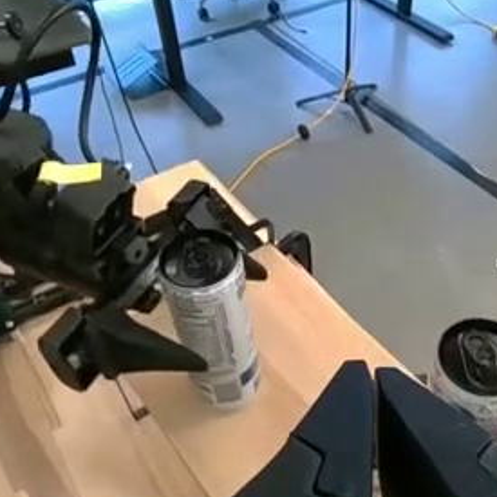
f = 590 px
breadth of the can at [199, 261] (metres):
0.051
